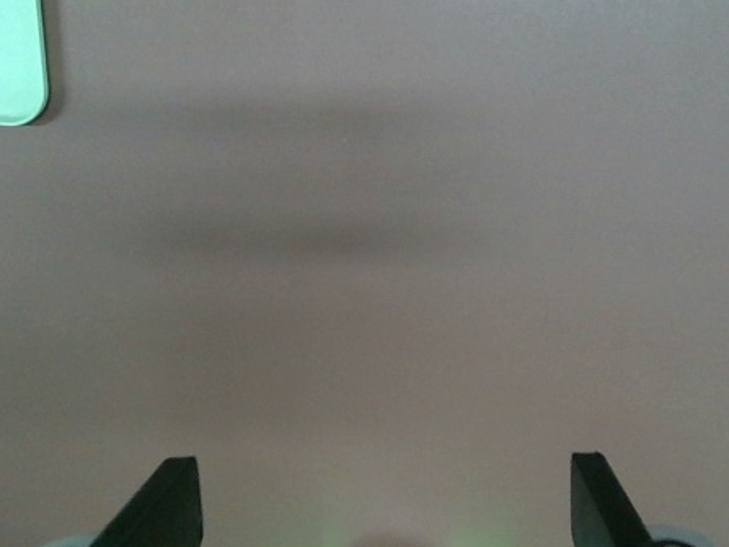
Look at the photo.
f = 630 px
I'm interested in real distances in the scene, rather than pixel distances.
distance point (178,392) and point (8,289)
Somewhere around 185 mm.
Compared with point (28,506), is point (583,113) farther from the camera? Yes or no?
no
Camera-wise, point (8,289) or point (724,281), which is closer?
That's point (724,281).
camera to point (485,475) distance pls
About 647 mm.
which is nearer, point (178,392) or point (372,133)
Going with point (372,133).
